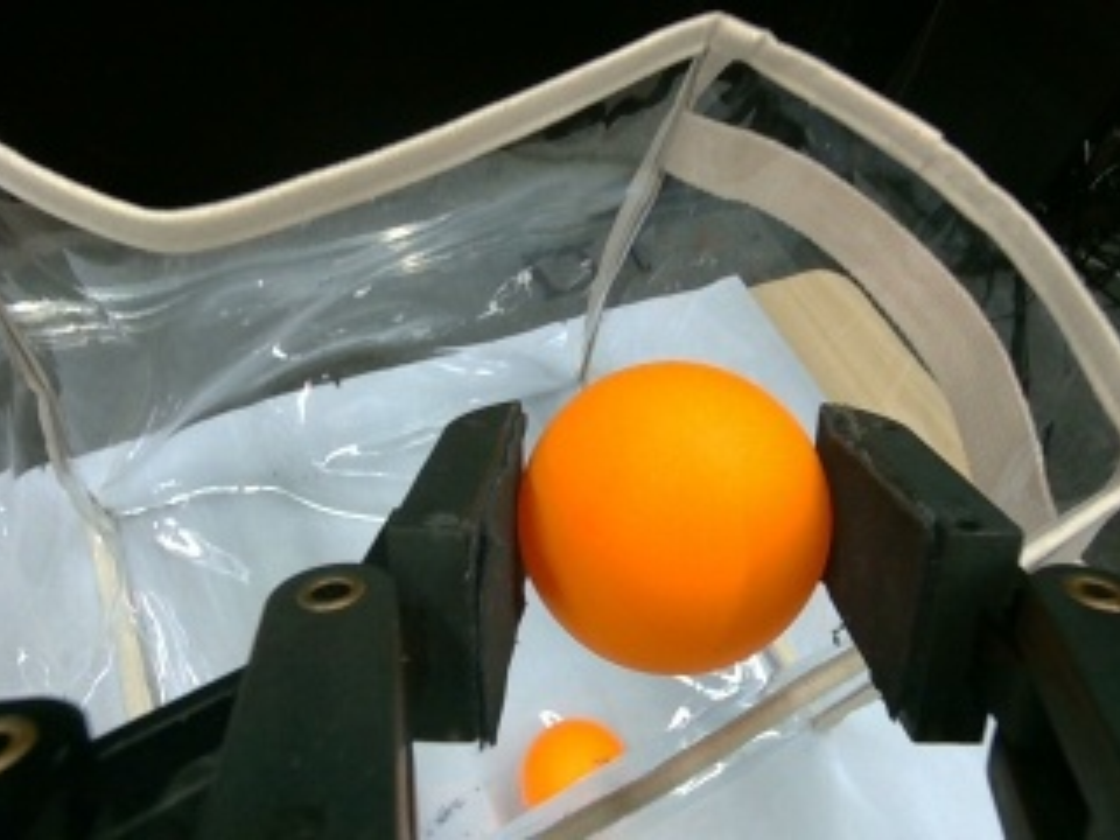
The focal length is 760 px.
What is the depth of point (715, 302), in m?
0.455
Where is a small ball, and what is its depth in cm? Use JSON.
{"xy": [568, 757], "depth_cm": 26.8}
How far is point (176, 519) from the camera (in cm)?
32.2
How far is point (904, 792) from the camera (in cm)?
31.8
